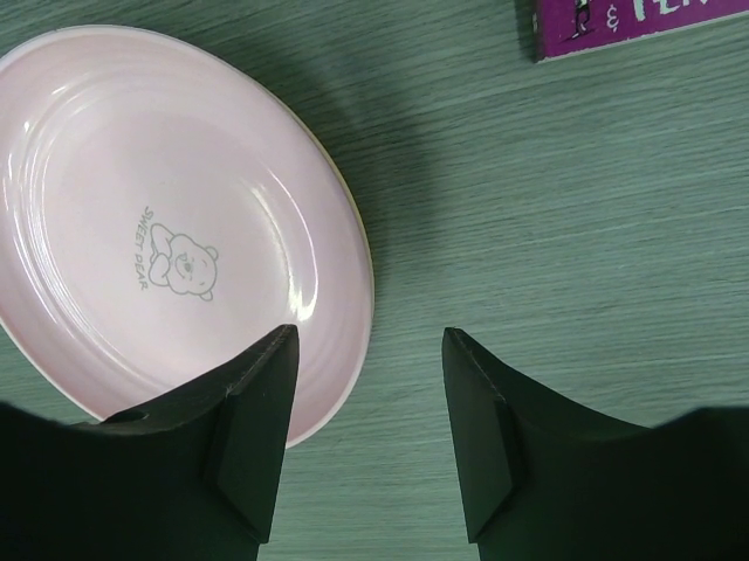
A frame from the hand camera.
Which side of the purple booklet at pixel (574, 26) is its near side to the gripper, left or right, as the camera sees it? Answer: left
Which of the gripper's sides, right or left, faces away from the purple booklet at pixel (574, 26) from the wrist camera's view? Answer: left
